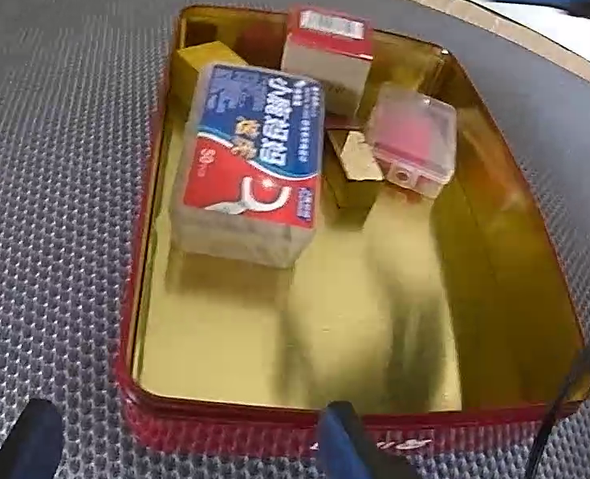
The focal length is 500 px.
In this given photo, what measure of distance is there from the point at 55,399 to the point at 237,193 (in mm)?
111

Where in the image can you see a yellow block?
(201,56)

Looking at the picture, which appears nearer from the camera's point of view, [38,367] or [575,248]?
[38,367]

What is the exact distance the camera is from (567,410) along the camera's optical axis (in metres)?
0.169

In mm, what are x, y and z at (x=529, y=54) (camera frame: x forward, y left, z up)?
(473, -266, 201)

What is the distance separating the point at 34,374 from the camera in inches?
6.91

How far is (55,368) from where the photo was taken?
17.9cm

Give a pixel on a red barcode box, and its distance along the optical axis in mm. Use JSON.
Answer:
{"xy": [327, 48], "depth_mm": 240}

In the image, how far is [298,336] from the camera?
220 millimetres

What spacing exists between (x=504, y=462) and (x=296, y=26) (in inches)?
9.44

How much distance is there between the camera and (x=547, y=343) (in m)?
0.203

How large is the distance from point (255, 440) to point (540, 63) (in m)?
0.495

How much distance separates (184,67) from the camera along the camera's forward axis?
260 millimetres

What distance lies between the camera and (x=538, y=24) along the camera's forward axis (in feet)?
1.740

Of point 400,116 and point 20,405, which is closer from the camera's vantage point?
point 20,405

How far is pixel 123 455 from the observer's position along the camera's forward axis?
166 millimetres

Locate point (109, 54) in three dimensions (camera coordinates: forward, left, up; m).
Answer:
(0.323, 0.129, 0.138)

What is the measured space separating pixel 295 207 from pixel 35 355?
0.125 m
